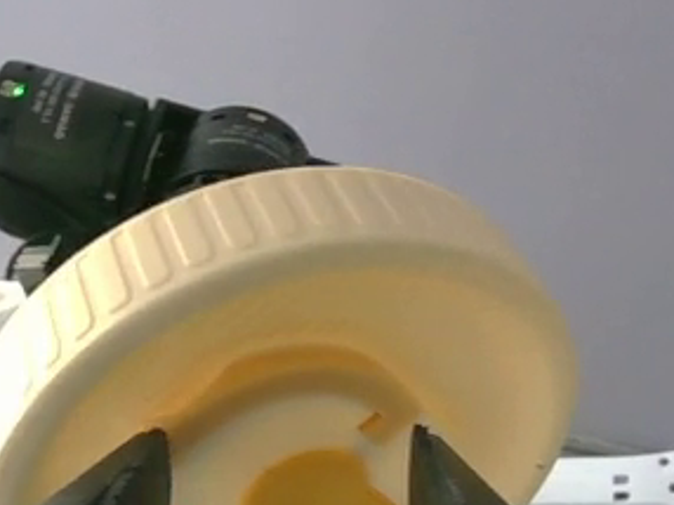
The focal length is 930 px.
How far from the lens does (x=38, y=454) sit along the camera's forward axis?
141 millimetres

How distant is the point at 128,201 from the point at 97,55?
17.38 inches

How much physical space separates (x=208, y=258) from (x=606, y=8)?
603 mm

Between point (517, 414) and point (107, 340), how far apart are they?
3.35 inches

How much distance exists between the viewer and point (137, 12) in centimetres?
71.8

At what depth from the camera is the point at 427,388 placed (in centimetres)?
16.8

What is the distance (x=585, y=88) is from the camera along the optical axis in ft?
2.318

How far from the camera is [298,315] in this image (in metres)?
0.146

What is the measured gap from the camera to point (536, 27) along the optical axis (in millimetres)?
686

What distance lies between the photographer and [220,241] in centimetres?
13.5

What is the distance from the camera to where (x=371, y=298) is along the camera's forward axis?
149 millimetres

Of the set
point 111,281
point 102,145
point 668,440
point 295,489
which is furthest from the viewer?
point 668,440

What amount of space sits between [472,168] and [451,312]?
0.610m

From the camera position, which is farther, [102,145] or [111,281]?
[102,145]

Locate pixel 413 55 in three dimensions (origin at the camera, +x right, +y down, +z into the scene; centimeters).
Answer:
(5.7, -14.6, 70.9)

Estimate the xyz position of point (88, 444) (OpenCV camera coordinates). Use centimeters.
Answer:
(-4.0, 3.1, 14.6)

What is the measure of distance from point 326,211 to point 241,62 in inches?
24.01

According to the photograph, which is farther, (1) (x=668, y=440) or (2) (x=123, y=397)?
(1) (x=668, y=440)

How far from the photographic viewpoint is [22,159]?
0.327 m

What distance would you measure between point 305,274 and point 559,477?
44.3cm

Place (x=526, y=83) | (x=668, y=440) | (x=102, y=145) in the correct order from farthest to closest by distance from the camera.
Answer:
(x=668, y=440)
(x=526, y=83)
(x=102, y=145)

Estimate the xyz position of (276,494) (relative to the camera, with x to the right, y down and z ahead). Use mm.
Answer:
(-11, 44, 165)

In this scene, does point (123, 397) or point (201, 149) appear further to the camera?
point (201, 149)
